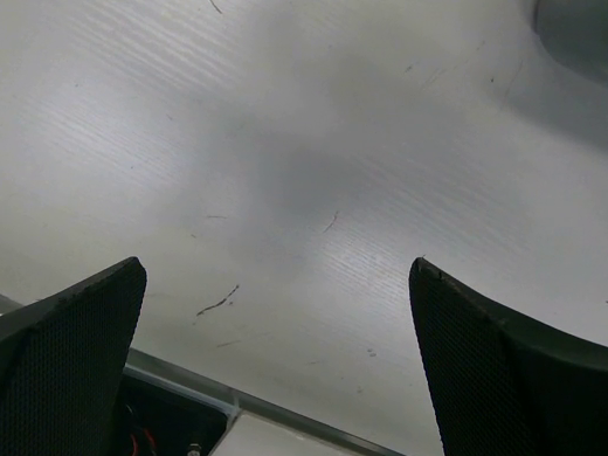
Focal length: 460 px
Where in the image can you see the table?
Answer:
(268, 103)
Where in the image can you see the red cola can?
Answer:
no red cola can in this image
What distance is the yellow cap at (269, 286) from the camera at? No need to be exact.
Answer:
yellow cap not found
If you measured straight from the surface at (116, 186) to the surface at (138, 308) with a ruler, what would you get? No need to be exact.
Answer:
17 cm
In this picture, how far from the camera is the surface at (296, 311)? No need to be exact.
Answer:
34 cm
